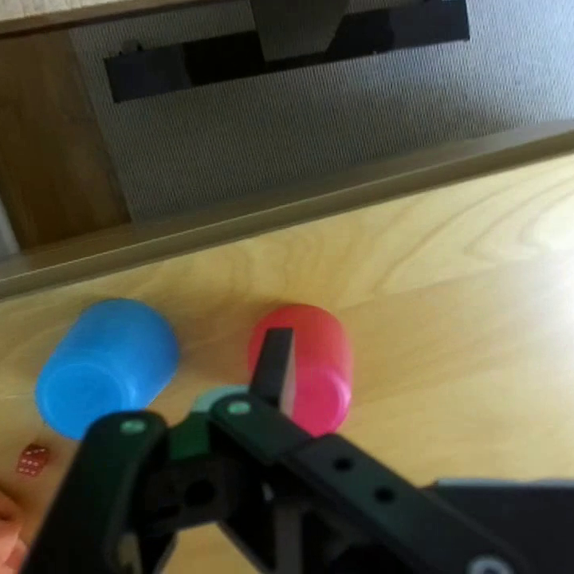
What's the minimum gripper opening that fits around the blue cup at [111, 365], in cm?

6.6 cm

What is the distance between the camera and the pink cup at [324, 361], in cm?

It's 34.9 cm away.

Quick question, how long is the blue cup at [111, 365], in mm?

I'd put the blue cup at [111, 365] at 100 mm.

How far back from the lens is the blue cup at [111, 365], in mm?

330 mm or so.

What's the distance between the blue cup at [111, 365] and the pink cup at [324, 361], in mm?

My estimate is 121 mm.

